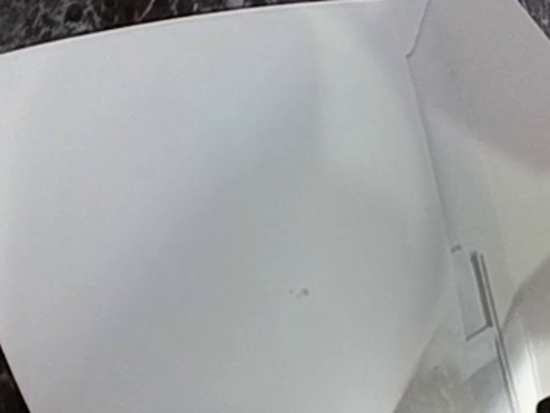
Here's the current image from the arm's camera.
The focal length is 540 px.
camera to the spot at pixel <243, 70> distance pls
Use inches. about 3.7 in
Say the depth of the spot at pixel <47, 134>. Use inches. about 3.0 in
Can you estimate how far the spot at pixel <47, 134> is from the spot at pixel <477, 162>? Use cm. about 9.4 cm
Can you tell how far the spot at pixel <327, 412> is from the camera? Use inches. about 3.7 in
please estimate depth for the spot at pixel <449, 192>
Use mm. about 115 mm
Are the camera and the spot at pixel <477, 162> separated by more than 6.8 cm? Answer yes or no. yes
